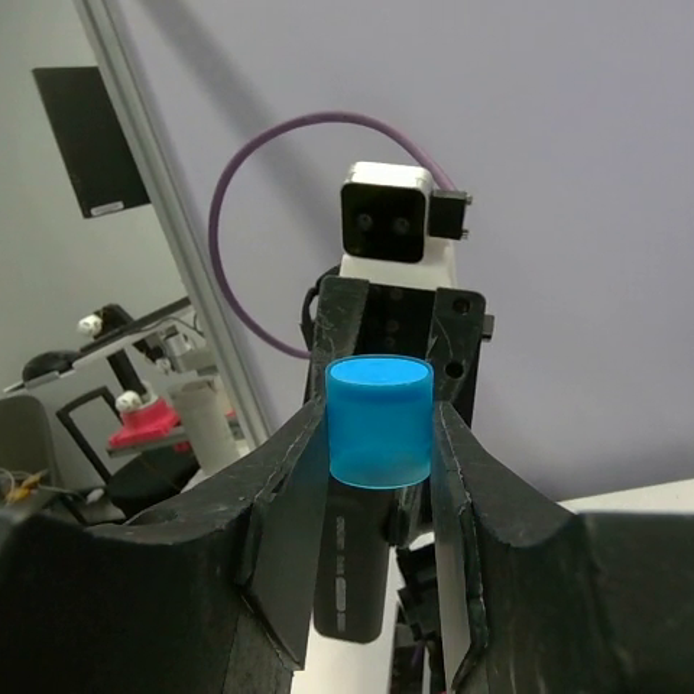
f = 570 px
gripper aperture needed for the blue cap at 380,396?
It's about 2.3 cm across.
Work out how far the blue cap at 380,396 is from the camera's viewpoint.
About 12.4 cm from the camera.
